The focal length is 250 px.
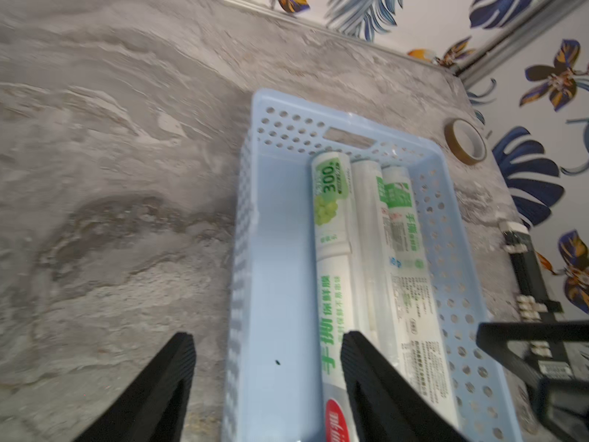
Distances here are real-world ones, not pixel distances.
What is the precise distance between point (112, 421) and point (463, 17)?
29.84 inches

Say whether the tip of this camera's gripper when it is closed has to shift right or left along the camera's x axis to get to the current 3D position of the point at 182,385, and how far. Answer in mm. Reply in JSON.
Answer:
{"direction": "left", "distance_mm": 30}

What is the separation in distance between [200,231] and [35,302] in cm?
13.5

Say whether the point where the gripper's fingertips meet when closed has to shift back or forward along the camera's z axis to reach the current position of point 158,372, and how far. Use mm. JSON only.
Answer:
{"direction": "back", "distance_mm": 21}

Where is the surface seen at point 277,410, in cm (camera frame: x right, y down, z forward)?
(-1.7, 16.2, 23.3)

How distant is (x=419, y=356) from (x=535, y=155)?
56.1cm

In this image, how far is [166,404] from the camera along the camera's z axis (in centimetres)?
7.4

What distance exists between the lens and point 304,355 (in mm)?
259

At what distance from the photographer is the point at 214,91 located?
0.987 ft

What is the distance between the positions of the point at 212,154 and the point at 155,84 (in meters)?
0.10

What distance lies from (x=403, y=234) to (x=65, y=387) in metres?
0.34

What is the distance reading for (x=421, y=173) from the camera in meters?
0.34

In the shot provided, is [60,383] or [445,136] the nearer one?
[60,383]

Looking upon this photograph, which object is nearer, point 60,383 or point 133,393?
point 133,393

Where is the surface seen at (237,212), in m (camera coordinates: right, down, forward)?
(-0.064, -0.010, 0.266)

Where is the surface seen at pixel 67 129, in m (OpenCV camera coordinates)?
(-0.220, -0.083, 0.213)

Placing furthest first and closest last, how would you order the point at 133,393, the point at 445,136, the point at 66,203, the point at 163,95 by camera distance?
the point at 445,136 > the point at 163,95 > the point at 66,203 > the point at 133,393

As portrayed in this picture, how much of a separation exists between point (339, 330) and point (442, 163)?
0.761 ft

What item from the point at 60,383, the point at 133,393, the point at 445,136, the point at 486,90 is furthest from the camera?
the point at 486,90

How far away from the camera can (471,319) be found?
11.05 inches

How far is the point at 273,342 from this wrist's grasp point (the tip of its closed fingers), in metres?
0.17

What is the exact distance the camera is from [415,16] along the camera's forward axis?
0.50m

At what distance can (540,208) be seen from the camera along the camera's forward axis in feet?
1.89

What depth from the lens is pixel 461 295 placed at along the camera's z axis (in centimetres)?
28.9

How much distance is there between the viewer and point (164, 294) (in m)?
0.21

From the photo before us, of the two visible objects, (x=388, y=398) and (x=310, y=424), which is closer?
(x=388, y=398)

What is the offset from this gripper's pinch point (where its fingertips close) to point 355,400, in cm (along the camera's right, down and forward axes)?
(3.0, 1.1, -0.8)
